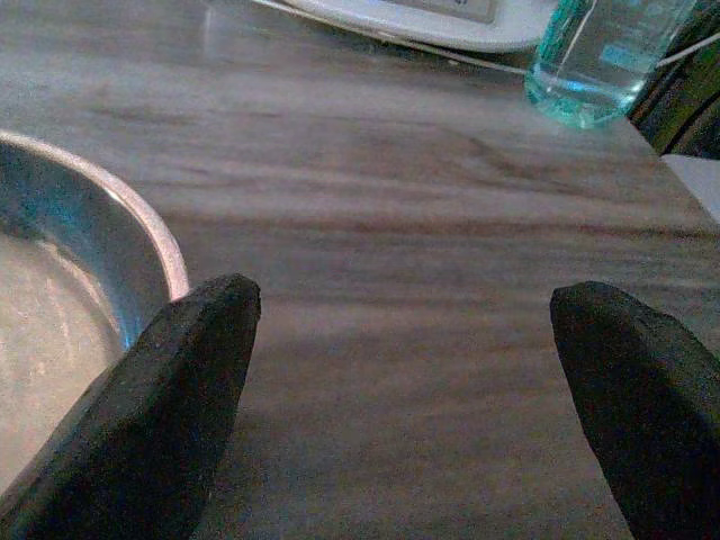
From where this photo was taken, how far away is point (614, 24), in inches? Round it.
10 in
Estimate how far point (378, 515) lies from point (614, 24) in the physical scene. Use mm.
272 mm
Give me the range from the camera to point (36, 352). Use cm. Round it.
11 cm
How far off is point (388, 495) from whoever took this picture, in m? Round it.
0.10 m
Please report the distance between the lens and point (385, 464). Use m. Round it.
0.11 m
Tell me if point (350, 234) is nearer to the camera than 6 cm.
no
